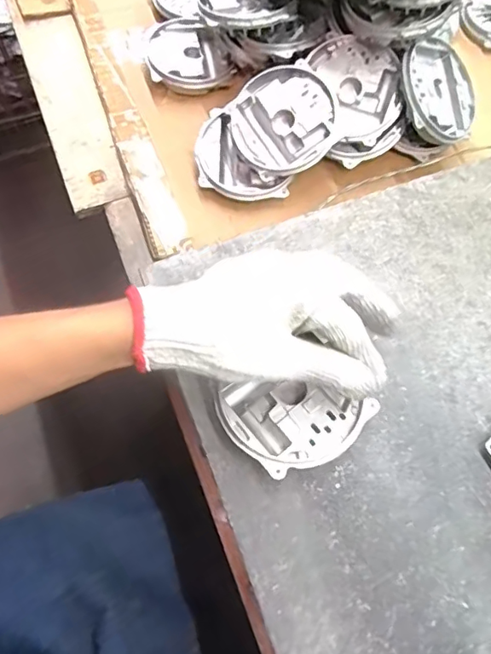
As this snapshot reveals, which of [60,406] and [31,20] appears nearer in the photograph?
[31,20]

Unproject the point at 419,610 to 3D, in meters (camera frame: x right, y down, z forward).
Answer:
(0.115, 0.187, 0.341)

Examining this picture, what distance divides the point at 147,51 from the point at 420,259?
428mm

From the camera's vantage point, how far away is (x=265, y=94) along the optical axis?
53.8cm

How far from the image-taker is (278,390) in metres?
0.39

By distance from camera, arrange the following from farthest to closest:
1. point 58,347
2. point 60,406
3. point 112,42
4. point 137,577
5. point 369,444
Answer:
point 60,406 → point 112,42 → point 137,577 → point 369,444 → point 58,347

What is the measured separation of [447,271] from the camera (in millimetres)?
450

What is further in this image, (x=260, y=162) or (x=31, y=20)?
(x=31, y=20)

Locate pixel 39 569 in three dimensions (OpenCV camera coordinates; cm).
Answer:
(-16.9, 19.9, 42.6)

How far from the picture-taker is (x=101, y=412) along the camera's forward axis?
3.974ft

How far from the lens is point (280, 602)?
0.34m

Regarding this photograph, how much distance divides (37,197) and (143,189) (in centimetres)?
105.8

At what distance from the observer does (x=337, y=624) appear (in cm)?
33.7

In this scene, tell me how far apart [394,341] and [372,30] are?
32.4cm

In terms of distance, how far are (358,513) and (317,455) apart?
5.3 centimetres

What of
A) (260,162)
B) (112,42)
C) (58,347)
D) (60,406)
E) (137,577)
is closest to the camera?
(58,347)

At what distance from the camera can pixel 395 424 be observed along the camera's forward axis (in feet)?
1.28

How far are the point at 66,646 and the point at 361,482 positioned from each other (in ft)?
0.89

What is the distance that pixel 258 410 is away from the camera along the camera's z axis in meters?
0.38

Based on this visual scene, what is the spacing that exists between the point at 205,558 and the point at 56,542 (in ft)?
0.53

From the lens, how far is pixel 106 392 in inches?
48.27

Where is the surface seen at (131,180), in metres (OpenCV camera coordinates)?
(-0.122, -0.157, 0.557)
